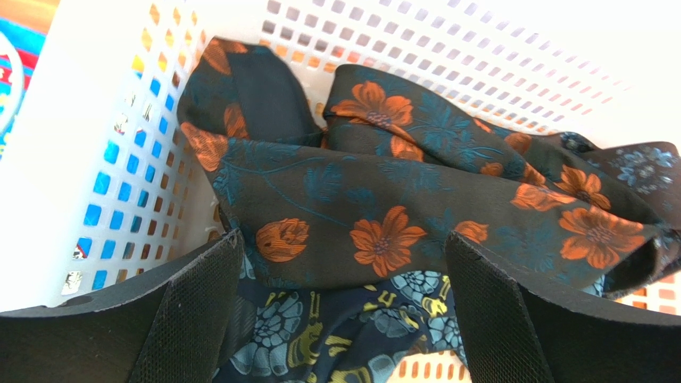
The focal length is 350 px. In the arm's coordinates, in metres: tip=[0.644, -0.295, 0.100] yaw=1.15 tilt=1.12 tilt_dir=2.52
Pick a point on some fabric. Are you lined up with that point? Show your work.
Fabric: pixel (346, 194)
Going straight down, the gripper lands at: (327, 242)
Gap right in the picture ≈ 0.006 m
Gap up in the picture ≈ 0.023 m
Picture right, in the arm's axes = (cos(yaw), sin(yaw)) = (cos(1.15), sin(1.15)) = (0.408, 0.913)
Picture up, in the arm's axes = (-sin(yaw), cos(yaw)) = (-0.913, 0.408)
Move = gap right · picture right + gap up · picture up = 0.006 · (0.408, 0.913) + 0.023 · (-0.913, 0.408) = (-0.019, 0.015) m
Goal = tip + move = (0.644, -0.295) + (-0.019, 0.015) = (0.625, -0.280) m
Length of the move = √((-0.019)² + 0.015²) = 0.024 m
Lined up (within 0.02 m)? 0.024 ≥ 0.02, so no
